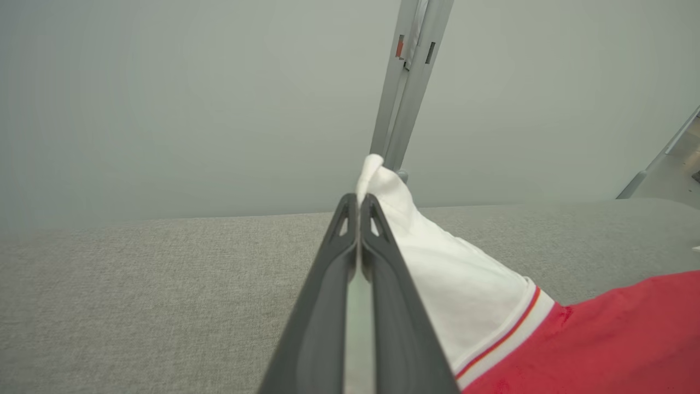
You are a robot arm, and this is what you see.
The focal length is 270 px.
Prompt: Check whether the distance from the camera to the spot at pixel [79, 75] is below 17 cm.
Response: no

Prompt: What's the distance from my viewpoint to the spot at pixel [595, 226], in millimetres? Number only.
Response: 347

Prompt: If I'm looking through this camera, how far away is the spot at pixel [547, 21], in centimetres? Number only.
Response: 45.6

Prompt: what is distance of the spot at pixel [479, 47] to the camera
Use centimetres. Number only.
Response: 46.7

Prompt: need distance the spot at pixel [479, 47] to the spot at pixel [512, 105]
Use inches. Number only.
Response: 6.1

